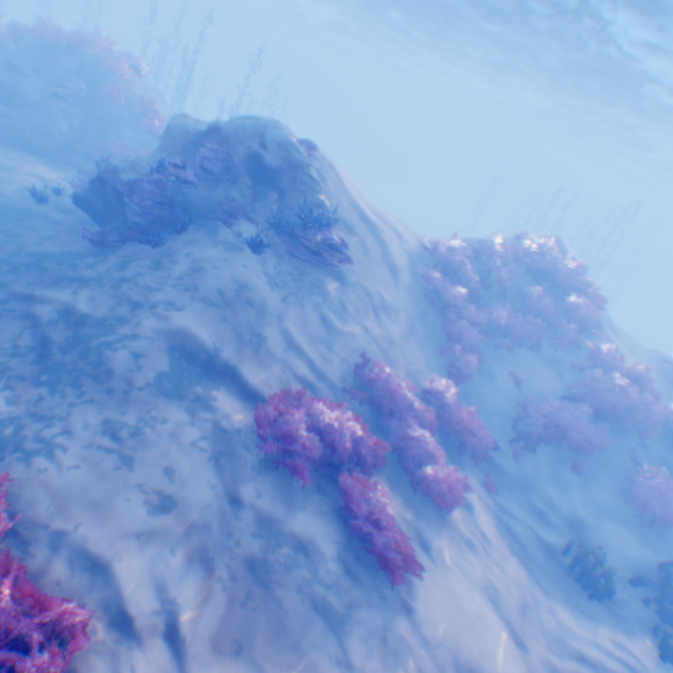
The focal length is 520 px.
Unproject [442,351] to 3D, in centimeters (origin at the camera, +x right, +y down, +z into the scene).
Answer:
(259, 29, 1397)

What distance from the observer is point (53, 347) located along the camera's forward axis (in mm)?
8350

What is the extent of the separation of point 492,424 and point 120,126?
1736cm

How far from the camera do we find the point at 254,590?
6896mm

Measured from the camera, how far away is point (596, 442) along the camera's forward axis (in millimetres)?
14510

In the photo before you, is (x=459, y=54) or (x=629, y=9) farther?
(x=459, y=54)

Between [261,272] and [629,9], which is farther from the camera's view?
[629,9]

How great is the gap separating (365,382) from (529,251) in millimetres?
9695

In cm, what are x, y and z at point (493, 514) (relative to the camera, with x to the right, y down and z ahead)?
(320, 369, 1221)

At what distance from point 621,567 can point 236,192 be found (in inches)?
465

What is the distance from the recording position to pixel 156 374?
8.39 meters

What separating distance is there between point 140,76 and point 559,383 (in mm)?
21301

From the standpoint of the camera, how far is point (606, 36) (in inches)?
900

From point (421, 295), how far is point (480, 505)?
211 inches

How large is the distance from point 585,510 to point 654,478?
202cm

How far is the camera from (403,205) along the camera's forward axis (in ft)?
180

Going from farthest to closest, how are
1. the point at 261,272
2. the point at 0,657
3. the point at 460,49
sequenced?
the point at 460,49, the point at 261,272, the point at 0,657

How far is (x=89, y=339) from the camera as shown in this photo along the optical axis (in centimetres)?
855

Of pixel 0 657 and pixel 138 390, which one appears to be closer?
pixel 0 657

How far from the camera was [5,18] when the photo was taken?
2411 inches

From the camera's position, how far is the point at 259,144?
1198 cm

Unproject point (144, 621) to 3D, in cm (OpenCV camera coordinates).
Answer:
(-221, 319, 606)

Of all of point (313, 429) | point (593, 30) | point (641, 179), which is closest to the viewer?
point (313, 429)
